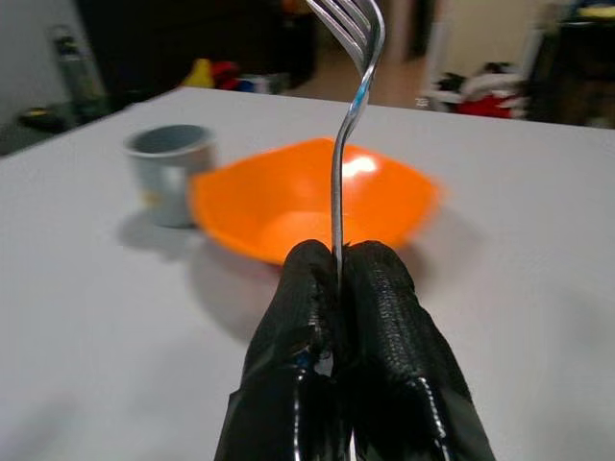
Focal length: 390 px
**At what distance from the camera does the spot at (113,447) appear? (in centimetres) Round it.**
20 centimeters

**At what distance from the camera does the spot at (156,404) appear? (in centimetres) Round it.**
22 centimeters

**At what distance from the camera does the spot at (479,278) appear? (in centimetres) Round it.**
30 centimeters

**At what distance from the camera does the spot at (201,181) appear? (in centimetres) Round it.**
32 centimeters

